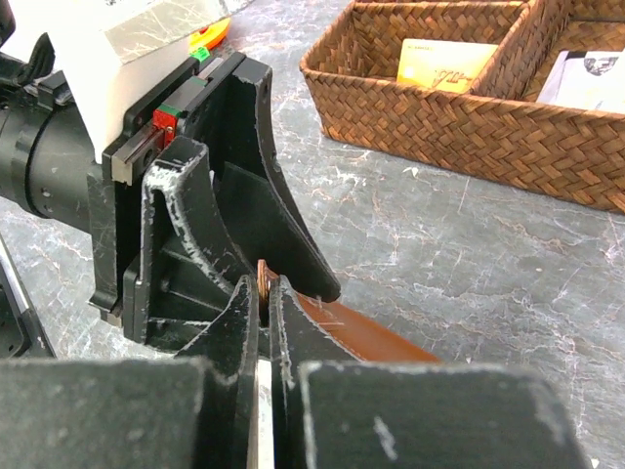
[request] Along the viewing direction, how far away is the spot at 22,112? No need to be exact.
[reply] 141 millimetres
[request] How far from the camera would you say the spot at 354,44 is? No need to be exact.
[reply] 414 millimetres
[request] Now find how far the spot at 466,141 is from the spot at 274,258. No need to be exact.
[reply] 178 millimetres
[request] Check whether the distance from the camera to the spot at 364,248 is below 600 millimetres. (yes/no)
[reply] Yes
